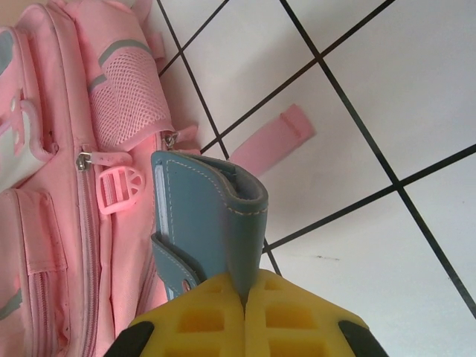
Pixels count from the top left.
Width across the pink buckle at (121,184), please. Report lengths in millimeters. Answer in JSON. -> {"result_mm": 37}
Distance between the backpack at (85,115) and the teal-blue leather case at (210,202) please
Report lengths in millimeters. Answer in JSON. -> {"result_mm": 204}
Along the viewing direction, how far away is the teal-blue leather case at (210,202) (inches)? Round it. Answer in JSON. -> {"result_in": 4}
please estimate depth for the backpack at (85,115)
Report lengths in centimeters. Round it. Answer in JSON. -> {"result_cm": 25}
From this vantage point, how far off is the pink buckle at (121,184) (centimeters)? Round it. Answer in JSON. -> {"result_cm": 22}
